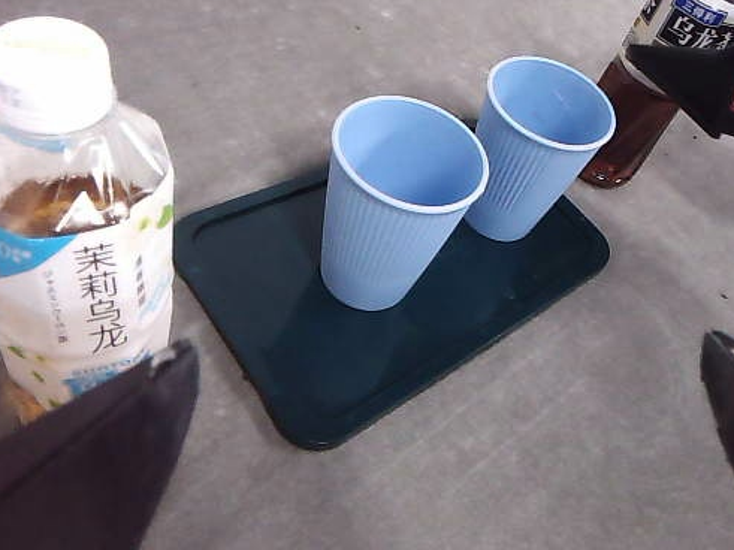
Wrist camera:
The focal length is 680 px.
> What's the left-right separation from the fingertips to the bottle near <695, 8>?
It comes to 15.6 centimetres to the right.
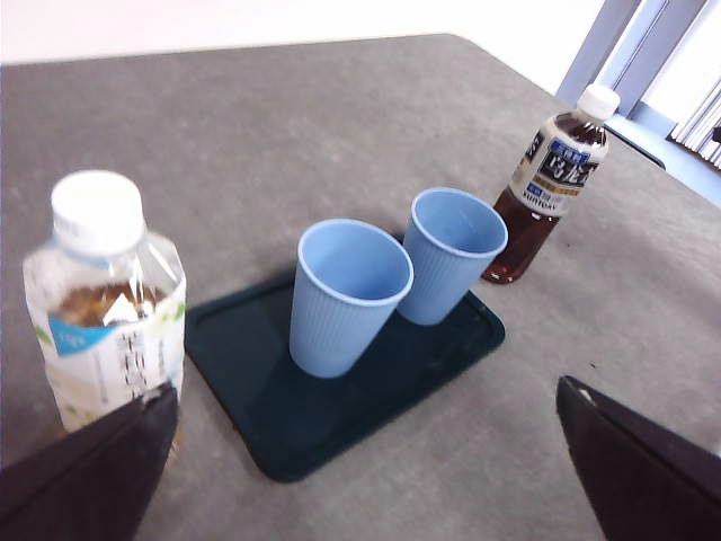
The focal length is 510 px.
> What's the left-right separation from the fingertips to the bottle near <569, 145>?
It comes to 17.2 centimetres to the right.
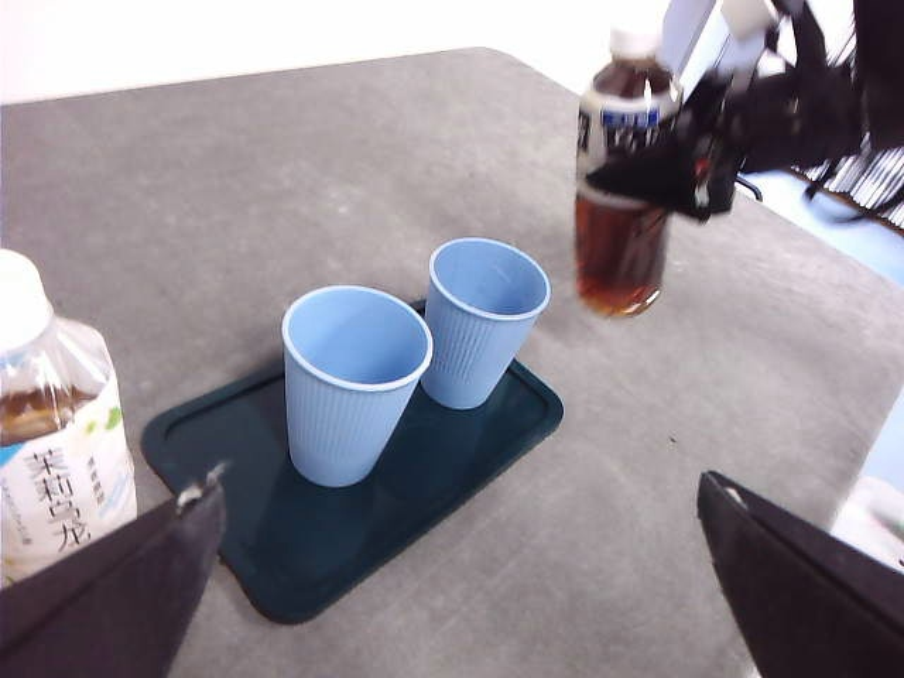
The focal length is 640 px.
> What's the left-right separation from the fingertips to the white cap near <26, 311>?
It comes to 13.2 centimetres to the left.
